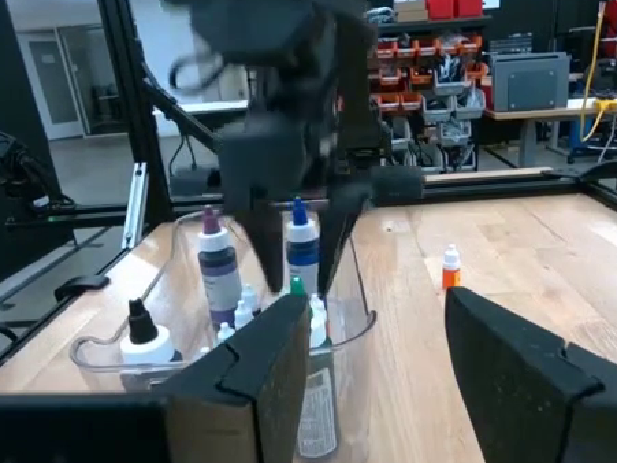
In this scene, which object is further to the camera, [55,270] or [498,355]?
[55,270]

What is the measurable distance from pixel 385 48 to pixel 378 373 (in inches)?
75.61

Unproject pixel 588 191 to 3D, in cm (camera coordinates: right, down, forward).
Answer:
(46.7, -6.7, 70.4)

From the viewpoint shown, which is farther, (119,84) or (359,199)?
(119,84)

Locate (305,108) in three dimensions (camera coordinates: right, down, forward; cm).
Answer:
(-0.1, -7.0, 25.2)

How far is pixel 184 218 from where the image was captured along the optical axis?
0.769m

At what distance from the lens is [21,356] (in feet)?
1.450

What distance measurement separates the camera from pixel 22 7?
3624 mm

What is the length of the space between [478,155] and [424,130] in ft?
0.955

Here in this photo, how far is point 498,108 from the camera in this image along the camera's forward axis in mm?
1933

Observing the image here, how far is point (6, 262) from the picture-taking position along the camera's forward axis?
8.775 feet

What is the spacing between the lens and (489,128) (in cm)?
225.2

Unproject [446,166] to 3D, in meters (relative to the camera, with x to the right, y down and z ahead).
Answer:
(0.697, -0.328, 2.185)

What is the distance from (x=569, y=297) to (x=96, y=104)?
4167 mm

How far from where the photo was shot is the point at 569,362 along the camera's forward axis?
0.065m

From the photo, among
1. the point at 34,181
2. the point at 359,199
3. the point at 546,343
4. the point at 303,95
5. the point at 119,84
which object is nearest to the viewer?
the point at 546,343

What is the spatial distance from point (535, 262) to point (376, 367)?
0.271m

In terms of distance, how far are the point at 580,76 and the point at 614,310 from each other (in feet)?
7.614

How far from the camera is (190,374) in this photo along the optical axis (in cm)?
6.5

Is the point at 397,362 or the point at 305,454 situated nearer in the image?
the point at 305,454

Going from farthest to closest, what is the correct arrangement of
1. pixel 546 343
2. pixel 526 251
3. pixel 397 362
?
pixel 526 251, pixel 397 362, pixel 546 343

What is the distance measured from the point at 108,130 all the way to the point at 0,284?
5.763 feet

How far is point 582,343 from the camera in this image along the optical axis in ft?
1.158
